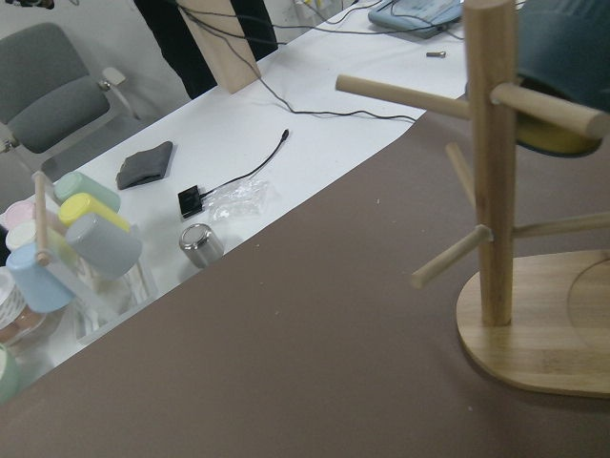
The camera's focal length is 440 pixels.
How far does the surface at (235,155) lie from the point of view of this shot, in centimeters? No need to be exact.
It's about 91 cm away.
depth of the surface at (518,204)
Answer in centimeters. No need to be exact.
The camera is 48 cm from the surface at (518,204).
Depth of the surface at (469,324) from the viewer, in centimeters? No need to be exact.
I'd estimate 39 cm.
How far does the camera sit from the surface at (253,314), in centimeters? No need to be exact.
I'd say 49 cm.
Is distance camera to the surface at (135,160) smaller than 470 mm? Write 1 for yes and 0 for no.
0
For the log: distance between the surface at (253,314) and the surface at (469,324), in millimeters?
Approximately 226 mm.
